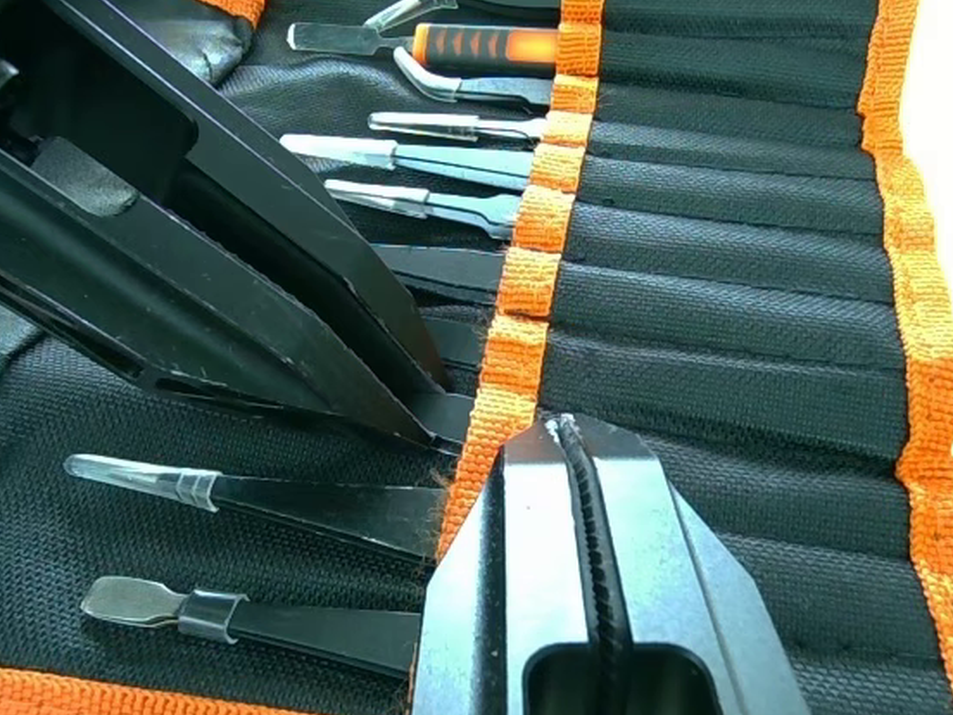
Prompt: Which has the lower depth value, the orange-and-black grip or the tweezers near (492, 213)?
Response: tweezers

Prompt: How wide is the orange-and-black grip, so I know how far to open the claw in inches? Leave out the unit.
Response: 0.4

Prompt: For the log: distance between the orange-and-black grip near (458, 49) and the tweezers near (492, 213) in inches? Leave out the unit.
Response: 1.9

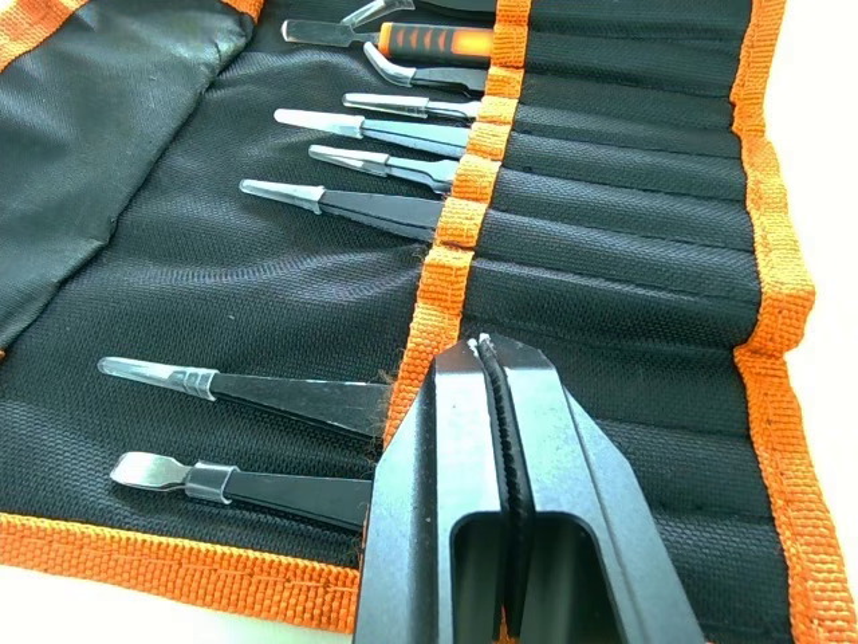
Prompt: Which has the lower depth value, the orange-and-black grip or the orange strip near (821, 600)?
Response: orange strip

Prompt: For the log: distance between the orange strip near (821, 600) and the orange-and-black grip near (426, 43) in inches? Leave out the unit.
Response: 6.1

